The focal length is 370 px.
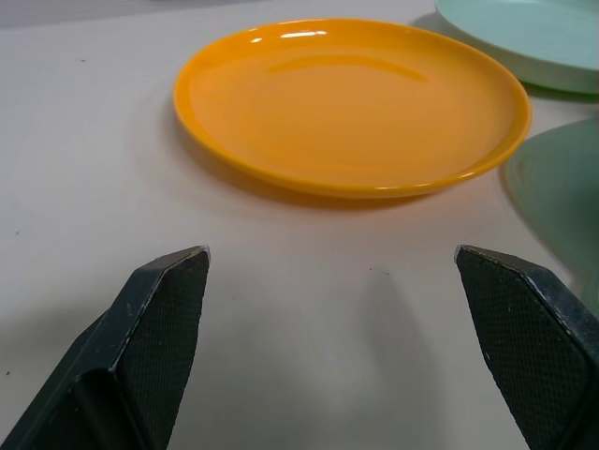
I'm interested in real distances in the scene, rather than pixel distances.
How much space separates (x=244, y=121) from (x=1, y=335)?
148 mm

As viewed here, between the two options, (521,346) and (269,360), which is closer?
(521,346)

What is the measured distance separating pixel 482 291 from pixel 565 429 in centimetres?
3.4

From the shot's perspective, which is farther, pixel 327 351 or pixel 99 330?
pixel 327 351

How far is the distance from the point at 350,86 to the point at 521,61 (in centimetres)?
11.2

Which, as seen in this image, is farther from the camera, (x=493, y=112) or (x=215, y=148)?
(x=493, y=112)

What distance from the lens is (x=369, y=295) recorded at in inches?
5.37

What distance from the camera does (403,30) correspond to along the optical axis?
0.889 feet

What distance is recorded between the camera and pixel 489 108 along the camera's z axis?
0.216m

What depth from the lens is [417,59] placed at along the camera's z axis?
26.3 cm

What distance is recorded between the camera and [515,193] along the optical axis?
177 mm

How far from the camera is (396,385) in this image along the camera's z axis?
0.113m

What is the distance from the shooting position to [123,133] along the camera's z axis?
0.214 m

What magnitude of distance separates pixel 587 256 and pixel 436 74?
6.13 inches

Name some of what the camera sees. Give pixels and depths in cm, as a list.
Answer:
- orange-yellow plate [351, 104]: 22.9 cm

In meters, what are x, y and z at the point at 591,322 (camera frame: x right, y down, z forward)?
(0.050, 0.017, 0.063)

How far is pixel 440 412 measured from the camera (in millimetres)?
106

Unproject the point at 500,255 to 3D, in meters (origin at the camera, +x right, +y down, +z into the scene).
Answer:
(0.048, 0.007, 0.088)
